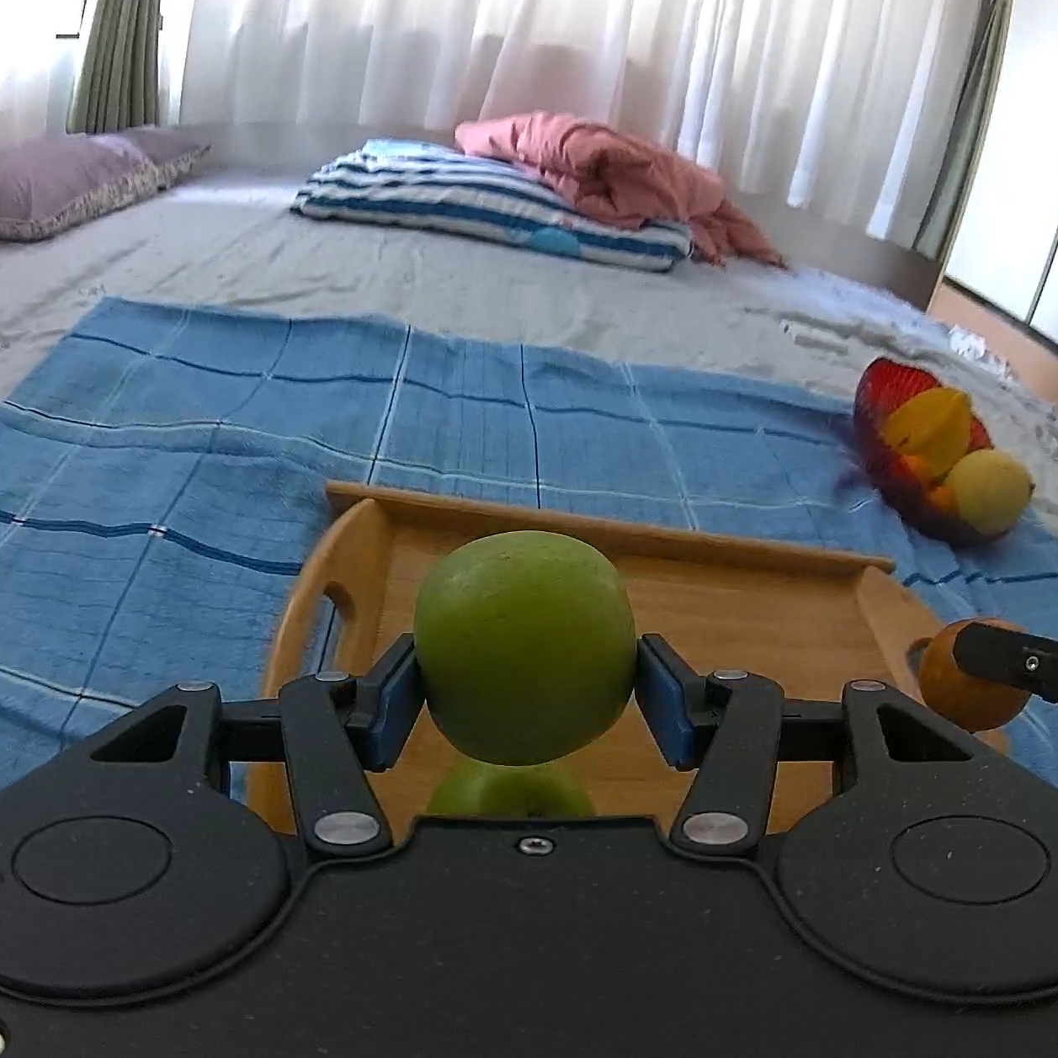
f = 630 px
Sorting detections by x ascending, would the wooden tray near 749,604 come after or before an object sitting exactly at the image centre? After.
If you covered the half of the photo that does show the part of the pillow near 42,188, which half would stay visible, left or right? Right.
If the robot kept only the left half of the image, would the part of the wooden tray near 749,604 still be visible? No.
